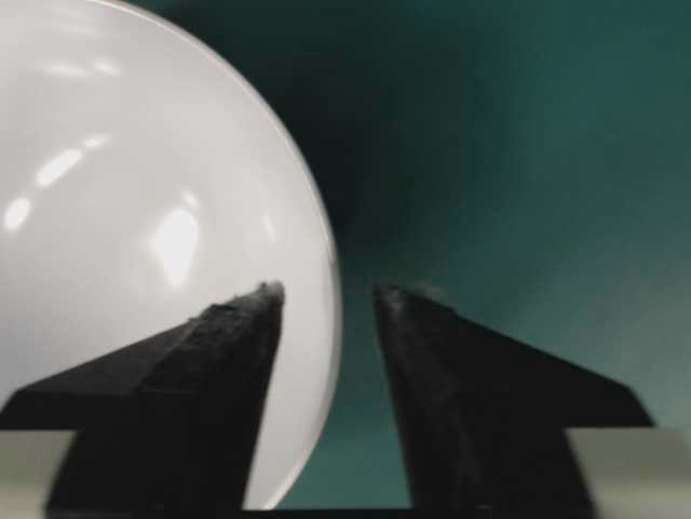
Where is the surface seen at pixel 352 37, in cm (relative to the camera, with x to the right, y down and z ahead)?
(0.4, -7.2, 21.9)

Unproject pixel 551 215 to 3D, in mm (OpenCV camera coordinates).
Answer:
(65, -17, 217)

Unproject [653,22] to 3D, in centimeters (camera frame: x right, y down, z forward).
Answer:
(9.2, -7.2, 20.5)

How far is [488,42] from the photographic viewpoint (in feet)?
0.70

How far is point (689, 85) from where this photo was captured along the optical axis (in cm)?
20.6

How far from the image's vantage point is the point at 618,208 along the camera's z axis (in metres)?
0.21

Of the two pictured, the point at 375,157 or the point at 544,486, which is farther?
the point at 375,157

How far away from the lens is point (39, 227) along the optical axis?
0.22 meters

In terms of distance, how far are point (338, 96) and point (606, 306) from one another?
10.7 cm

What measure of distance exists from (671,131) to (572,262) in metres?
0.05

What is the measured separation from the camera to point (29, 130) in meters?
0.21

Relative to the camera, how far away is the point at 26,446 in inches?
3.03

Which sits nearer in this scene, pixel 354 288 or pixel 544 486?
pixel 544 486

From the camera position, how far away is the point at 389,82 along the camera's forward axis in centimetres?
21.9

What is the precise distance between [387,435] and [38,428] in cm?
16.7

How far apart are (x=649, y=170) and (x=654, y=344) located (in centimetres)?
5.4

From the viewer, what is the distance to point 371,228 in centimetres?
22.7

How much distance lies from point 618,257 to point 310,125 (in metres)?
0.10

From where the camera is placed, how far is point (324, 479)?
0.24 metres

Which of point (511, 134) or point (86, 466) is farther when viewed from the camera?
point (511, 134)
